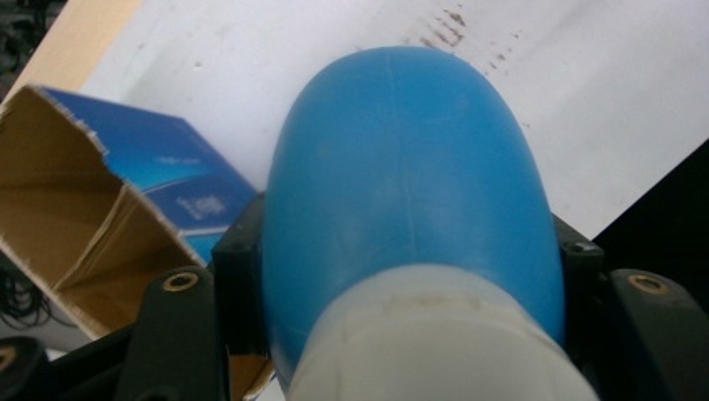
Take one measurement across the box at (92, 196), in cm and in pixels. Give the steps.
Real size ≈ 17.8 cm
Edge pixels: (21, 268), (172, 117)
Size in pixels = √((172 - 21)² + (268 - 117)²) = 214 px
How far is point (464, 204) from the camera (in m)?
0.071
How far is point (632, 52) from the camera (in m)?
0.323
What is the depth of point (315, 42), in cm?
36.3
